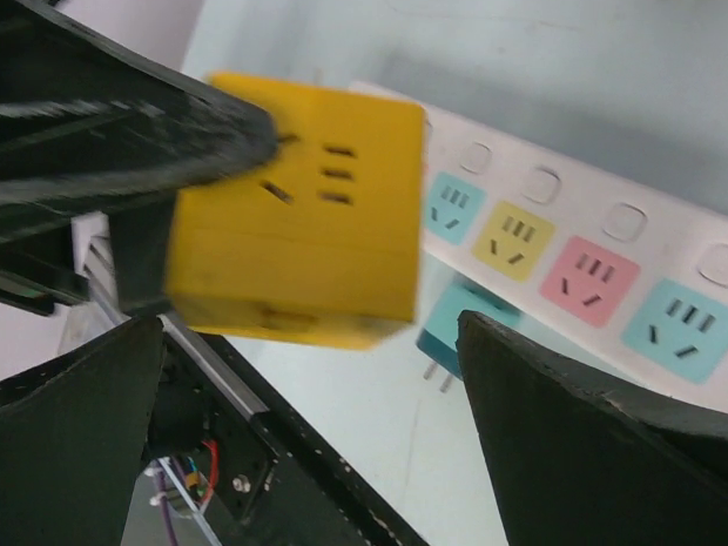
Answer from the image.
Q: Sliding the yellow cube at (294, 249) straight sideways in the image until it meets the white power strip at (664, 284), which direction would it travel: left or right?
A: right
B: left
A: A
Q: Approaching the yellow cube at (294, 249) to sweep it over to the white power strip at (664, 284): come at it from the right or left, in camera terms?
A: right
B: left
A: B
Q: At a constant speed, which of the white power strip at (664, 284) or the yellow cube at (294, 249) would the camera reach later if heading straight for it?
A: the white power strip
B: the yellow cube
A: A
